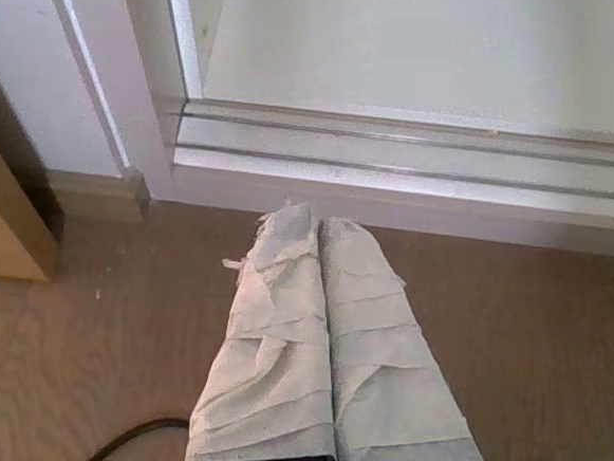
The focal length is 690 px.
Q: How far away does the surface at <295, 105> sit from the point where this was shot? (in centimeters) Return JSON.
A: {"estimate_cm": 81}
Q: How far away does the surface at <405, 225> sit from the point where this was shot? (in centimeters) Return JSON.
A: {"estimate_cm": 83}
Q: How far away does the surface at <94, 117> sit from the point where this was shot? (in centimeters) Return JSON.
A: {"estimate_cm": 65}
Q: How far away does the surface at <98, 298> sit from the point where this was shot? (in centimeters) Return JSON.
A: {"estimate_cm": 76}
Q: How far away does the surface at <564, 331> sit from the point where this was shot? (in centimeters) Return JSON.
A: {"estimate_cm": 79}
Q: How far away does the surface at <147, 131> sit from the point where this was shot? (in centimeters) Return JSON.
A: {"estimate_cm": 70}
